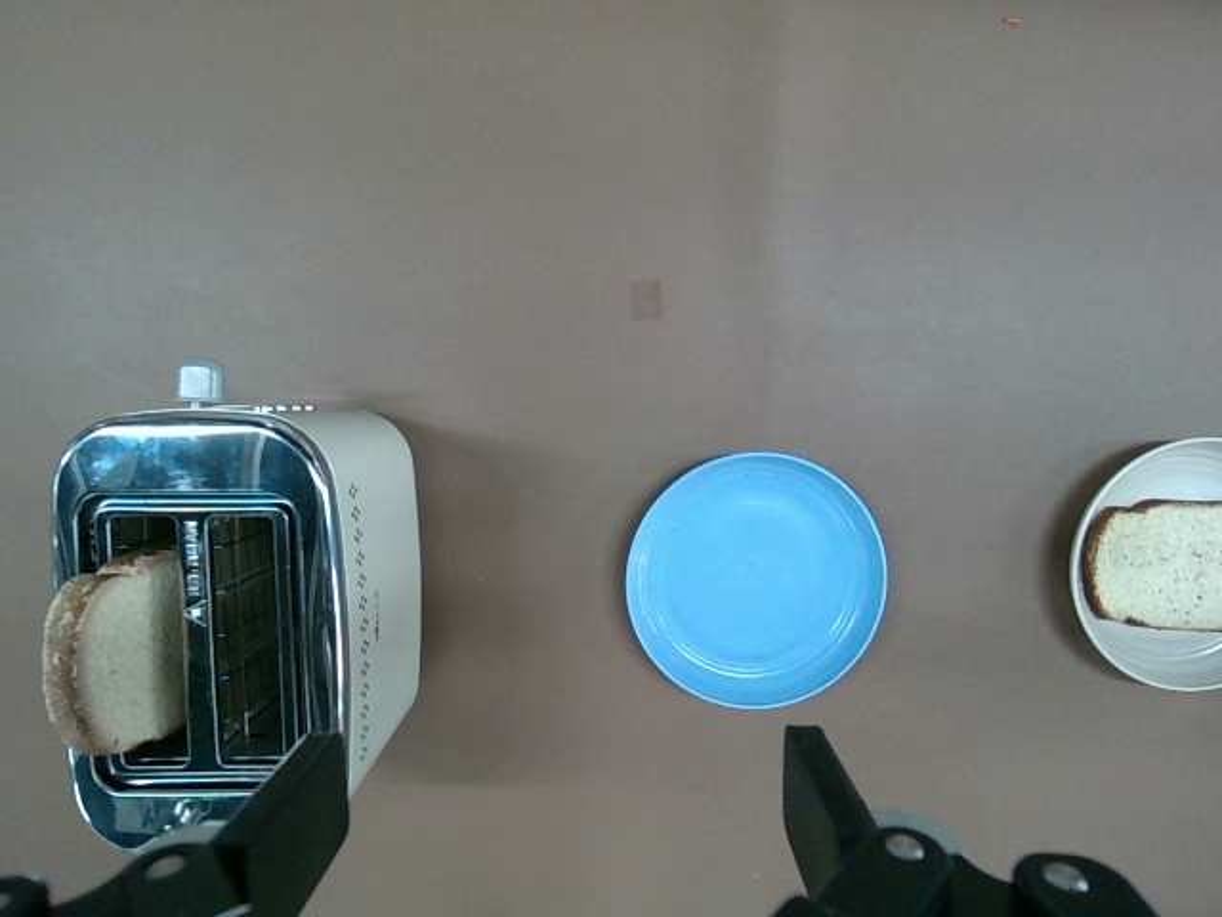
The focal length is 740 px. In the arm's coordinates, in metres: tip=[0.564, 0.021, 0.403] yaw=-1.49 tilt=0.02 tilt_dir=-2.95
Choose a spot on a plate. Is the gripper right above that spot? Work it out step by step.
Plate: at (757, 558)
Going straight down, the gripper lands at: (603, 492)
Offset right in the image ≈ 0.117 m
Offset up in the image ≈ -0.054 m
Image right, in the arm's axes = (cos(yaw), sin(yaw)) = (cos(-1.49), sin(-1.49)) = (0.081, -0.997)
Image up, in the arm's axes = (-sin(yaw), cos(yaw)) = (0.997, 0.081)
Move = offset right × image right + offset up × image up = 0.117 × (0.081, -0.997) + (-0.054) × (0.997, 0.081) = (-0.044, -0.121) m
Goal = tip + move = (0.564, 0.021) + (-0.044, -0.121) = (0.520, -0.100) m
Length of the move = √((-0.044)² + (-0.121)²) = 0.129 m
Lined up (within 0.02 m)? 0.129 ≥ 0.02, so no
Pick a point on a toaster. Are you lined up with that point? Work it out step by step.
Toaster: at (281, 505)
Going straight down, the gripper lands at: (603, 492)
Offset right in the image ≈ -0.166 m
Offset up in the image ≈ 0.021 m
Image right, in the arm's axes = (cos(yaw), sin(yaw)) = (cos(-1.49), sin(-1.49)) = (0.081, -0.997)
Image up, in the arm's axes = (-sin(yaw), cos(yaw)) = (0.997, 0.081)
Move = offset right × image right + offset up × image up = -0.166 × (0.081, -0.997) + 0.021 × (0.997, 0.081) = (0.007, 0.167) m
Goal = tip + move = (0.564, 0.021) + (0.007, 0.167) = (0.571, 0.188) m
Length of the move = √(0.007² + 0.167²) = 0.167 m
Lined up (within 0.02 m)? 0.167 ≥ 0.02, so no
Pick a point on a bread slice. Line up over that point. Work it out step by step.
Bread slice: at (111, 639)
Going straight down, the gripper lands at: (603, 492)
Offset right in the image ≈ -0.245 m
Offset up in the image ≈ -0.041 m
Image right, in the arm's axes = (cos(yaw), sin(yaw)) = (cos(-1.49), sin(-1.49)) = (0.081, -0.997)
Image up, in the arm's axes = (-sin(yaw), cos(yaw)) = (0.997, 0.081)
Move = offset right × image right + offset up × image up = -0.245 × (0.081, -0.997) + (-0.041) × (0.997, 0.081) = (-0.061, 0.241) m
Goal = tip + move = (0.564, 0.021) + (-0.061, 0.241) = (0.503, 0.262) m
Length of the move = √((-0.061)² + 0.241²) = 0.249 m
Already lined up (within 0.02 m)? 0.249 ≥ 0.02, so no
